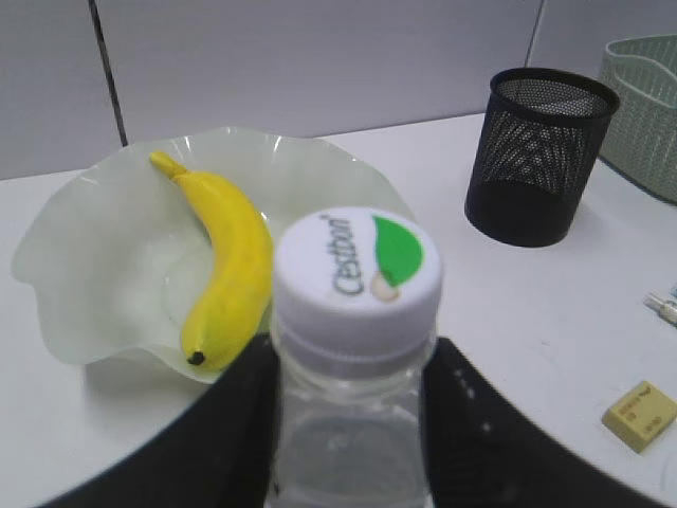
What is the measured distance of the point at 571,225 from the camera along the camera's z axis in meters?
0.387

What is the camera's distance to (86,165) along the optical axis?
1.409ft

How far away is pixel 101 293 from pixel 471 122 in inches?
14.79

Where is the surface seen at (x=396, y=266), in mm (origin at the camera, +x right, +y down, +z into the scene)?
(10, 5, 88)

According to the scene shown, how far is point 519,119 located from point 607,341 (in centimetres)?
14.0

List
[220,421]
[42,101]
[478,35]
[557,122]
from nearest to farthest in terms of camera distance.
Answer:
1. [220,421]
2. [557,122]
3. [42,101]
4. [478,35]

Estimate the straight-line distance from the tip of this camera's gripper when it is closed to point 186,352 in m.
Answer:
0.120

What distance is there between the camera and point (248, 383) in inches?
3.71

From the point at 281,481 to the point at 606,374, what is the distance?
23.8cm

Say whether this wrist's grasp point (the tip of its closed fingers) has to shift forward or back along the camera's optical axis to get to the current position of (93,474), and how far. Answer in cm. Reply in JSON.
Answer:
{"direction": "forward", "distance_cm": 11.1}

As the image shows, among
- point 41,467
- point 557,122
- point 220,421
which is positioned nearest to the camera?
point 220,421

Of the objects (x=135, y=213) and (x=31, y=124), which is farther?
(x=31, y=124)

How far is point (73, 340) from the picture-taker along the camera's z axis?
0.240m

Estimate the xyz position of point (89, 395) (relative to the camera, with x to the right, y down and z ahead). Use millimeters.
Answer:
(-124, 80, 262)

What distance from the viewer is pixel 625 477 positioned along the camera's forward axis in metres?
0.239

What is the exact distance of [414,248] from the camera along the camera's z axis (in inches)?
3.62

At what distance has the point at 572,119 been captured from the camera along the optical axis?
1.005 ft

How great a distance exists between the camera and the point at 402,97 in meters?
0.495

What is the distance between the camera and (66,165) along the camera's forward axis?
1.388ft

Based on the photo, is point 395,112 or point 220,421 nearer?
point 220,421

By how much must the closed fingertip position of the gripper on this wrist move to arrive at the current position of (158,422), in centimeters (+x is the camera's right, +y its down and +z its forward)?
(-8.9, 5.8, 13.1)

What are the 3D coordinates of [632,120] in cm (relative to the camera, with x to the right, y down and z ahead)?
(23.6, -9.3, 42.3)

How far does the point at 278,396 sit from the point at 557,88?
335 mm

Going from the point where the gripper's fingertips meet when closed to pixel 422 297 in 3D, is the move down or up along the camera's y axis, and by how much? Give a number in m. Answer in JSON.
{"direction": "up", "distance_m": 0.022}

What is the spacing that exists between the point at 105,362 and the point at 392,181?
25.0 cm

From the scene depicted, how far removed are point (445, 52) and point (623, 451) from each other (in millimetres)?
361

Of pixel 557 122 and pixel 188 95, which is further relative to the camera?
pixel 188 95
